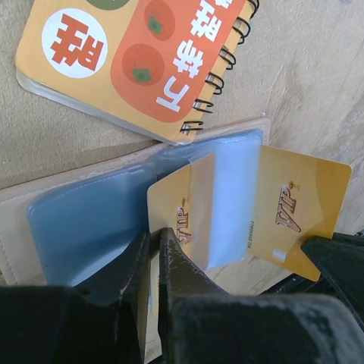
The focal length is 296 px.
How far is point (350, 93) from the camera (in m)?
0.219
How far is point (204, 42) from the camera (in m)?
0.124
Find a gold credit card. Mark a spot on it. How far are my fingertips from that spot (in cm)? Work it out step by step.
Where the fingertips would meet: pixel (156, 234), depth ≈ 14.8 cm
Gold credit card: pixel (298, 212), depth ≈ 17.7 cm
Forward = object depth − fingertip depth = 17.7 − 14.8 = 2.9 cm
Right of the fingertips ≈ 8.4 cm
Down from the fingertips ≈ -0.8 cm
Total distance = √(forward² + right² + down²) = √(2.9² + 8.4² + (-0.8)²) = 8.9 cm
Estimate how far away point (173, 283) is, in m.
0.081
